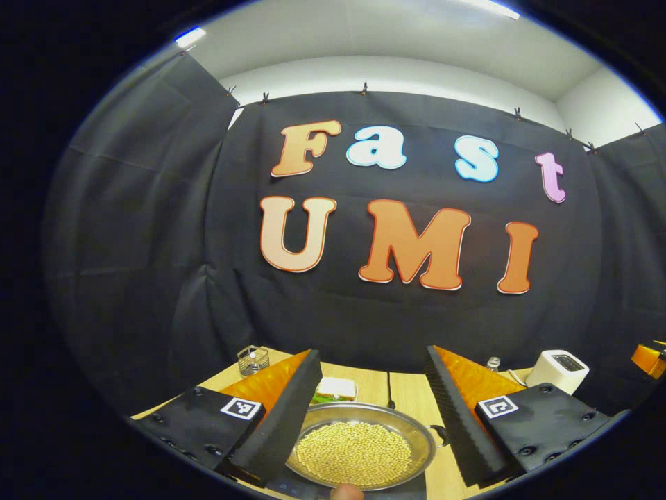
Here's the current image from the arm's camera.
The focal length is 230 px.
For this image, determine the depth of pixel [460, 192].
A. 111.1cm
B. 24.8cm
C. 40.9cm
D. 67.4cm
D
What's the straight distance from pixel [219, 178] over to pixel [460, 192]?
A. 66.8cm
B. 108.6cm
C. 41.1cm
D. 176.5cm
B
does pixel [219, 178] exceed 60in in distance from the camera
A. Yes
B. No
B
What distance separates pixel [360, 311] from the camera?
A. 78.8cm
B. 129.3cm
A
